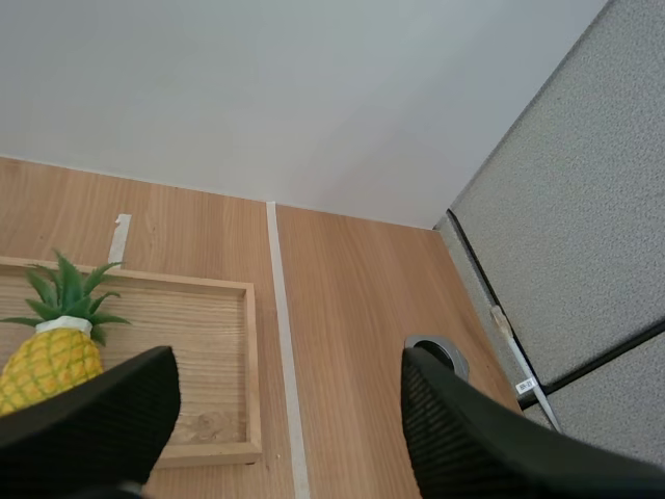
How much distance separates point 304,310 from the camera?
1.403 ft

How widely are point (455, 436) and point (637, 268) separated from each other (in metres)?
0.388

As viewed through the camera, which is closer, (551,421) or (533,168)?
(551,421)

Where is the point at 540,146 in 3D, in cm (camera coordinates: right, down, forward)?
(24.0, -12.5, 46.5)

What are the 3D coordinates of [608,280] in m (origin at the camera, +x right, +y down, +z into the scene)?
(0.267, 0.026, 0.389)

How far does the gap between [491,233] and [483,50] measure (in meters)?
0.220

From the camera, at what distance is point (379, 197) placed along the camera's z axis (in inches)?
21.56

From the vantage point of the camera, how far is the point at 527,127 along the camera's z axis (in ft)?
1.582

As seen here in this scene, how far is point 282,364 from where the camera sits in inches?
14.82

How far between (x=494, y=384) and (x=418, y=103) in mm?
330

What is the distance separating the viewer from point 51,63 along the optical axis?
354 millimetres

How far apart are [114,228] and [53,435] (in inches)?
15.27

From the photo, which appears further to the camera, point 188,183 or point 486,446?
point 188,183

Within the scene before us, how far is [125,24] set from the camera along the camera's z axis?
13.40 inches

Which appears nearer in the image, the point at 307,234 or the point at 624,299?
the point at 624,299

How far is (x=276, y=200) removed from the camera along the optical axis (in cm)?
51.8

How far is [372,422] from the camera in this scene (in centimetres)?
37.2

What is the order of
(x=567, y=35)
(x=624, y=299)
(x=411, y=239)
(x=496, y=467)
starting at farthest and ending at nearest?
(x=411, y=239) → (x=567, y=35) → (x=624, y=299) → (x=496, y=467)

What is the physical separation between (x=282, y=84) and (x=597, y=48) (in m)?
0.326

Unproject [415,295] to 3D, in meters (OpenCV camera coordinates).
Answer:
(0.100, 0.053, 0.506)

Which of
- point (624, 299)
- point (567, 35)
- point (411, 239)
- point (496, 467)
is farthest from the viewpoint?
point (411, 239)

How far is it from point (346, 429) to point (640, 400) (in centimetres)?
26.6

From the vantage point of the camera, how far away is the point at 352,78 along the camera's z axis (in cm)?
41.5
